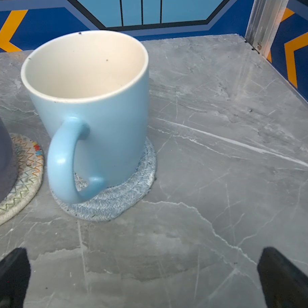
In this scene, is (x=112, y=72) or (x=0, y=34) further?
(x=0, y=34)

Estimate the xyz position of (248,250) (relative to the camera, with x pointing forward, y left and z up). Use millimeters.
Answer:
(186, -72, -69)

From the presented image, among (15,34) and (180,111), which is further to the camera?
(15,34)

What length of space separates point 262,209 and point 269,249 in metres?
0.123

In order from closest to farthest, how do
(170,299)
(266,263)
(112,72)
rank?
1. (266,263)
2. (170,299)
3. (112,72)

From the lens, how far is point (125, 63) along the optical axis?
0.177 metres

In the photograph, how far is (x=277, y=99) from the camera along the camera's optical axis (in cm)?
29.7

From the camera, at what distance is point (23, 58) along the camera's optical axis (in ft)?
1.167

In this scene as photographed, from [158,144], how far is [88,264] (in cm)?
12.5

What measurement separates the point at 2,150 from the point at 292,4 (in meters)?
0.467

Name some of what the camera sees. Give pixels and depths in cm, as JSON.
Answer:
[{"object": "blue-grey round", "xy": [111, 203], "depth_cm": 20.0}, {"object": "cream round", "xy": [13, 203], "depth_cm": 19.8}]

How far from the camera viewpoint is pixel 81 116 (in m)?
0.126

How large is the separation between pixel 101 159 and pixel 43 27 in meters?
0.345

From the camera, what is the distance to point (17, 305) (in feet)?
0.297

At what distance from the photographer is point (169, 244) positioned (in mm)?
187

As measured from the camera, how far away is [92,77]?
0.188m

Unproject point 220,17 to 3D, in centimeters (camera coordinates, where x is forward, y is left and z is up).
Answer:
(42.3, -12.8, 25.0)

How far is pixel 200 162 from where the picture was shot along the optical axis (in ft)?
0.769
